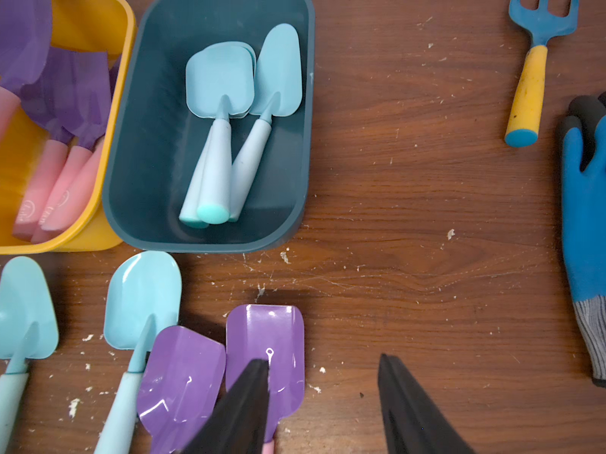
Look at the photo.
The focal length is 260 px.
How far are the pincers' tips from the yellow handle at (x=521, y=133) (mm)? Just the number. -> 284
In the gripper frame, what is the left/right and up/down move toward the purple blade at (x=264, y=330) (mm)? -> left 48, then down 86
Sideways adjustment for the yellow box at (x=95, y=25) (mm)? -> left 242
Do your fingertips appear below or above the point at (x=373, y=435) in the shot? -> above
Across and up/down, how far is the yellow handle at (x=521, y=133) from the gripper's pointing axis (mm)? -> right 195, then up 54
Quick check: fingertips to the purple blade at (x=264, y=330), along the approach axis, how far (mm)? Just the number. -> 100
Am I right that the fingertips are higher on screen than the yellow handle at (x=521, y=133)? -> no
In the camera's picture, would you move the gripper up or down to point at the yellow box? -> up
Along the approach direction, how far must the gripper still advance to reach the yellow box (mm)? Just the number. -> 272
